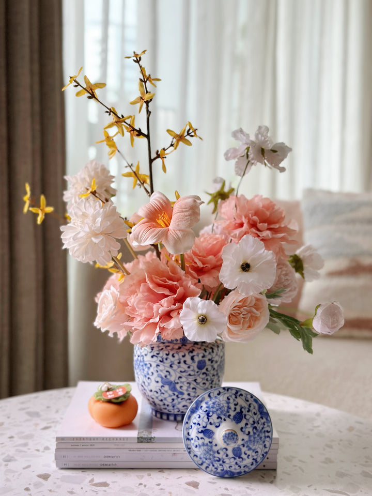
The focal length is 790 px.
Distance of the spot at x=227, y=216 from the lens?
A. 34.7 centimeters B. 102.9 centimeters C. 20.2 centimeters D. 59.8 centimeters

B.

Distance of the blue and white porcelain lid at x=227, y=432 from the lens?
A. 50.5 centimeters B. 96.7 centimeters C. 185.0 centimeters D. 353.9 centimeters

B.

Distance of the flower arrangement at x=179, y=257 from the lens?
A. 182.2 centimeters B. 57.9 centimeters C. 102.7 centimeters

C.

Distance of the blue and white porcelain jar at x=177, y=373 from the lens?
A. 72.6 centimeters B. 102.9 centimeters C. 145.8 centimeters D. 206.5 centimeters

B.

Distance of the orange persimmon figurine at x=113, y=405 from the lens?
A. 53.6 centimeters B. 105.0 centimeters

B.

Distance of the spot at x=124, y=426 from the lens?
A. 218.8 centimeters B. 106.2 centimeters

B.

